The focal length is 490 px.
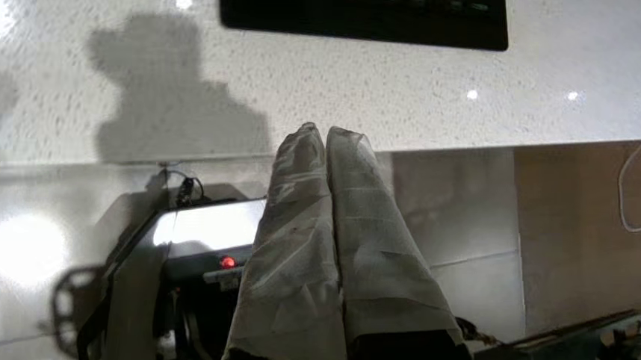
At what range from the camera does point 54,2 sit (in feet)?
1.020

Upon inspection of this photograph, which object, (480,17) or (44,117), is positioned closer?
(44,117)

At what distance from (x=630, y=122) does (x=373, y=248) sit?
66.2cm

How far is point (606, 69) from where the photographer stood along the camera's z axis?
611 millimetres

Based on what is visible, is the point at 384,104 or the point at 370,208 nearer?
the point at 370,208

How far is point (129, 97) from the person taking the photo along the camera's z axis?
335 millimetres

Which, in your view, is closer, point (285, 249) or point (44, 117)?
point (285, 249)

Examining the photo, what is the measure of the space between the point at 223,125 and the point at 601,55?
48.3 centimetres

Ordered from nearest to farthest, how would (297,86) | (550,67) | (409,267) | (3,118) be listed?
1. (409,267)
2. (3,118)
3. (297,86)
4. (550,67)

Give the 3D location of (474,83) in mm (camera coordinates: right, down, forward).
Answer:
(153, -97, 500)

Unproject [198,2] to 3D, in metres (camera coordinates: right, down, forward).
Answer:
(-0.092, -0.135, 0.361)

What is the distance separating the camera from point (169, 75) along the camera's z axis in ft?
1.145

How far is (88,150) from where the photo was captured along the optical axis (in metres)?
0.320

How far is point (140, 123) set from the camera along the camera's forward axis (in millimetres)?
338

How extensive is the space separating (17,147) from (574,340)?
61.8 cm

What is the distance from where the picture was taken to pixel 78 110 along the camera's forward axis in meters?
0.318

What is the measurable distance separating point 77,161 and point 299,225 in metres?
0.273

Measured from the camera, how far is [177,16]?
0.353 metres

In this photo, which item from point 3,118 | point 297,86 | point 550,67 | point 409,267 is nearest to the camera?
point 409,267

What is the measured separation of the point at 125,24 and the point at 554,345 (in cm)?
56.6

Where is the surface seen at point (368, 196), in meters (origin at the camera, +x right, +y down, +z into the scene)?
(0.010, 0.003, 0.102)

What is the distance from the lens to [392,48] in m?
0.449

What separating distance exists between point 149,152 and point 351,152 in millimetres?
261
